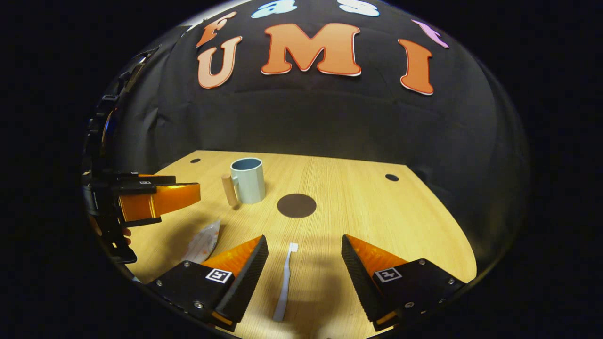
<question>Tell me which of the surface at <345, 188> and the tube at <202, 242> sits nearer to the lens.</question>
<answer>tube at <202, 242></answer>
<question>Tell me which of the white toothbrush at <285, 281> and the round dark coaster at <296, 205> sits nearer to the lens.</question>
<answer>white toothbrush</answer>
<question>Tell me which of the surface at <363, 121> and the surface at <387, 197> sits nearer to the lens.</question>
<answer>surface at <387, 197></answer>
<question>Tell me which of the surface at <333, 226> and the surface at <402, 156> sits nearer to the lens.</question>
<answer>surface at <333, 226></answer>
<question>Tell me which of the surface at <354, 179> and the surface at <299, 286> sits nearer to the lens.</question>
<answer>surface at <299, 286></answer>
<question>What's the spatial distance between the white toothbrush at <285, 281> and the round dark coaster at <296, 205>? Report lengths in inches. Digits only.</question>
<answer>7.7</answer>
